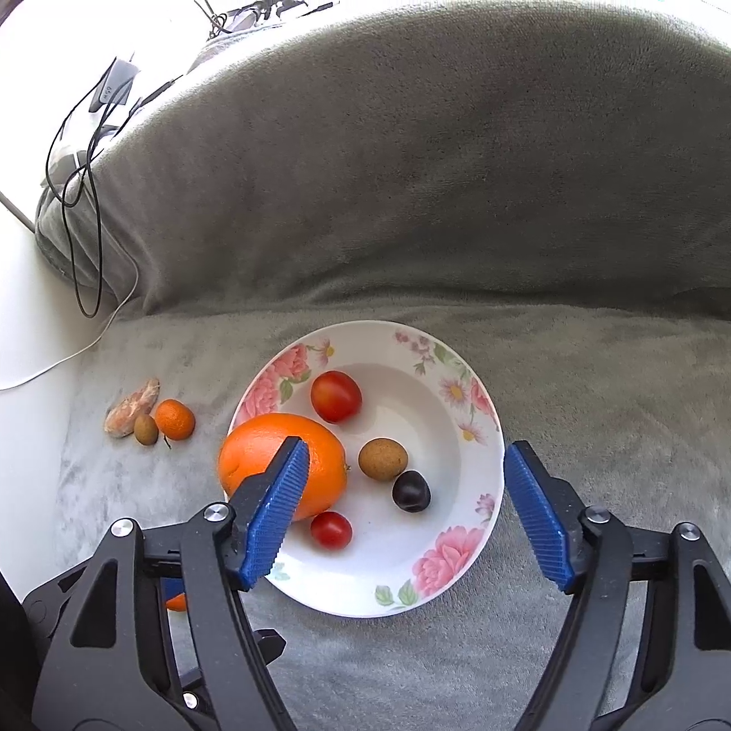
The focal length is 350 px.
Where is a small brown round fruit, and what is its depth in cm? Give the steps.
Pixel: (380, 457)
Opposite edges: (366, 443), (398, 474)
Apparent size = √((398 − 366)² + (474 − 443)²) = 45 px
Real size ≈ 2.6 cm
Distance = focal length × real size / apparent size = 350 × 2.6 / 45 = 20.2 cm
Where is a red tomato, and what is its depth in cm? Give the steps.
Pixel: (334, 392)
Opposite edges: (323, 372), (346, 418)
Apparent size = √((346 − 323)² + (418 − 372)²) = 51 px
Real size ≈ 3.2 cm
Distance = focal length × real size / apparent size = 350 × 3.2 / 51 = 22.0 cm
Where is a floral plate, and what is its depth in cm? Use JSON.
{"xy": [424, 399], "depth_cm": 20.6}
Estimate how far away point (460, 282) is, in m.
0.243
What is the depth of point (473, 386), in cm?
18.5
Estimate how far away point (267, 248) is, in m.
0.257
